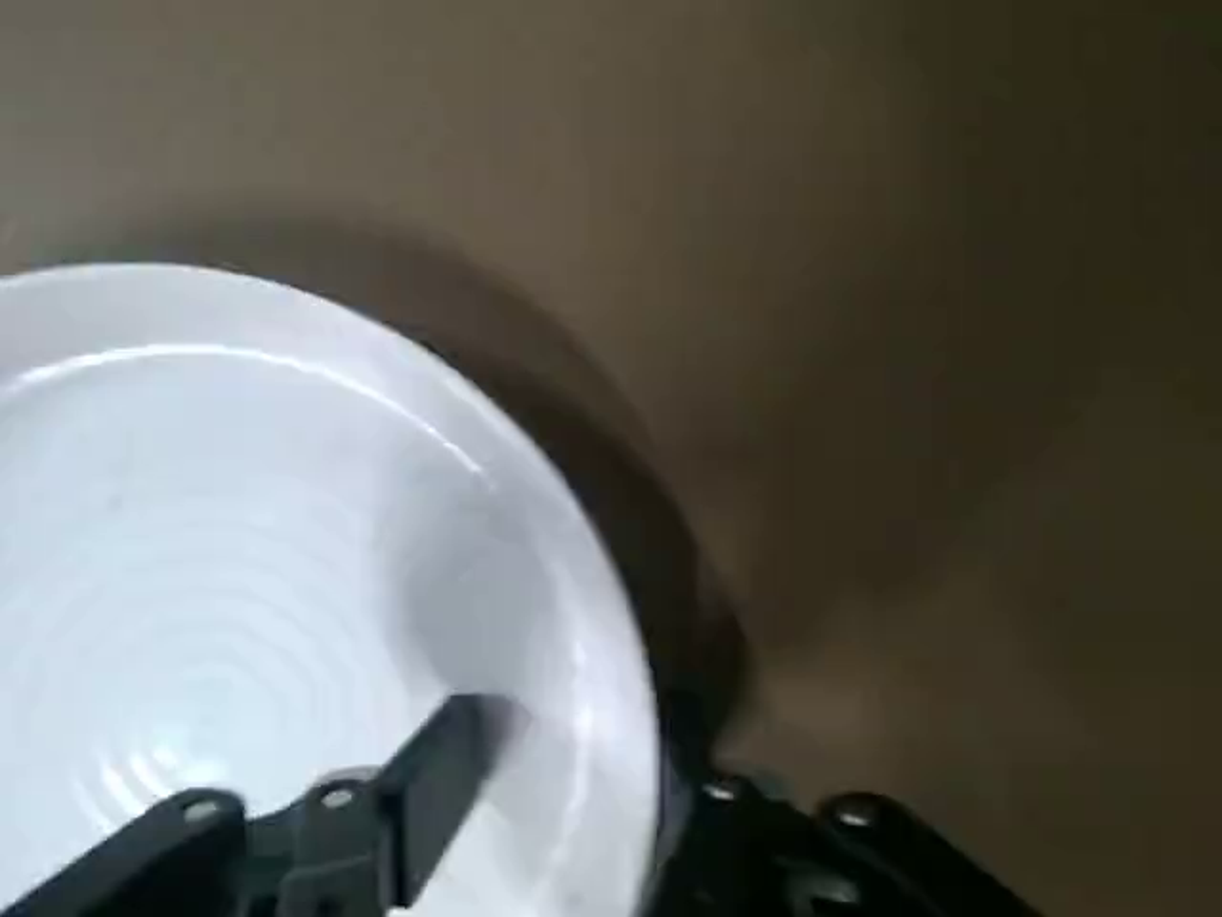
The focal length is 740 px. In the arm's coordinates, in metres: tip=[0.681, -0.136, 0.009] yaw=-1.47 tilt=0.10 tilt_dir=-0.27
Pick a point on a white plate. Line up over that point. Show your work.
White plate: pixel (277, 533)
Where the gripper would land: (573, 720)
Gap right in the image ≈ -0.059 m
Gap up in the image ≈ 0.041 m
Image right, in the arm's axes = (cos(yaw), sin(yaw)) = (cos(-1.47), sin(-1.47)) = (0.101, -0.995)
Image up, in the arm's axes = (-sin(yaw), cos(yaw)) = (0.995, 0.101)
Move = gap right × image right + gap up × image up = -0.059 × (0.101, -0.995) + 0.041 × (0.995, 0.101) = (0.035, 0.063) m
Goal = tip + move = (0.681, -0.136) + (0.035, 0.063) = (0.716, -0.073) m
Distance to move = √(0.035² + 0.063²) = 0.072 m
Lined up to begin with (within 0.02 m)? 0.072 ≥ 0.02, so no
